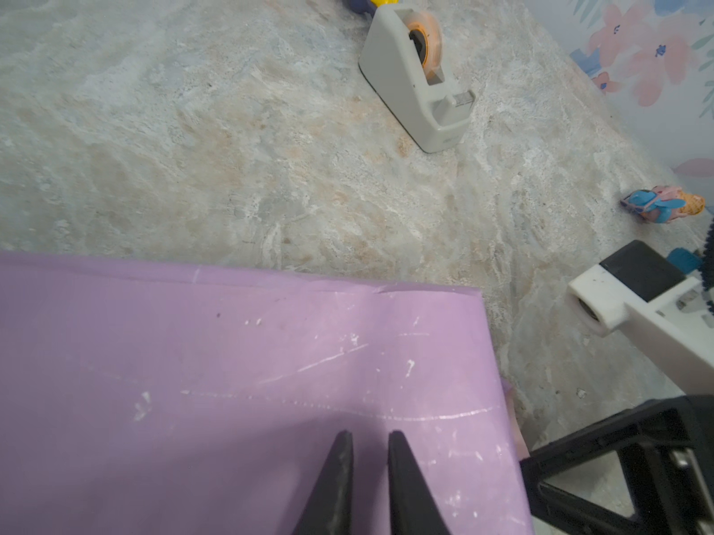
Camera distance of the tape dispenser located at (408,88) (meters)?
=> 0.263
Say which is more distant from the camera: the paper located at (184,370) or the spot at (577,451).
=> spot at (577,451)
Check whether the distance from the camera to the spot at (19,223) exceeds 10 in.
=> no
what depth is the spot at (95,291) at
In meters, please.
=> 0.102
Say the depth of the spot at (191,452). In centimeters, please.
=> 8.7
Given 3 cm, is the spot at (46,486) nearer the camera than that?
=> no
